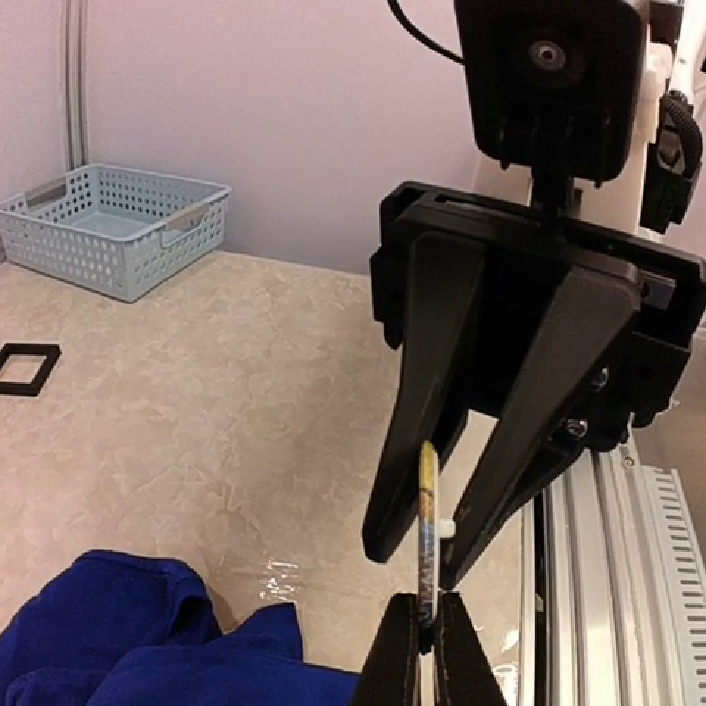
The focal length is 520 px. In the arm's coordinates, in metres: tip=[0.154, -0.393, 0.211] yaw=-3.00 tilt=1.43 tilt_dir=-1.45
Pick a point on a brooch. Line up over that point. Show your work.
Brooch: pixel (428, 508)
Going straight down, the gripper lands at: (414, 615)
Offset right in the image ≈ -0.001 m
Offset up in the image ≈ 0.009 m
Image right, in the arm's axes = (cos(yaw), sin(yaw)) = (cos(-3.00), sin(-3.00)) = (-0.990, -0.141)
Image up, in the arm's axes = (-sin(yaw), cos(yaw)) = (0.141, -0.990)
Move = offset right × image right + offset up × image up = -0.001 × (-0.990, -0.141) + 0.009 × (0.141, -0.990) = (0.002, -0.009) m
Goal = tip + move = (0.154, -0.393) + (0.002, -0.009) = (0.156, -0.402) m
Length of the move = √(0.002² + (-0.009)²) = 0.009 m
Lined up to begin with (within 0.02 m)? 0.009 < 0.02, so yes
